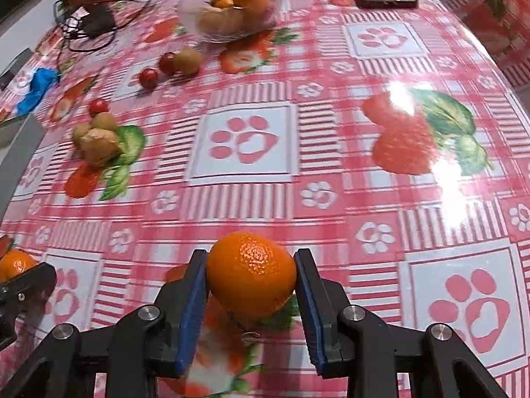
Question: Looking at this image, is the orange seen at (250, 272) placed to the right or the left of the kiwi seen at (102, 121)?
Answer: right

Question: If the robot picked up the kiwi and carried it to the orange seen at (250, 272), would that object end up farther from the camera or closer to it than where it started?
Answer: closer

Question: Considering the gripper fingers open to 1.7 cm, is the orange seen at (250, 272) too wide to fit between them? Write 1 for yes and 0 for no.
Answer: 1

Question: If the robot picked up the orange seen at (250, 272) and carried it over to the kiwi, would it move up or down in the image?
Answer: up

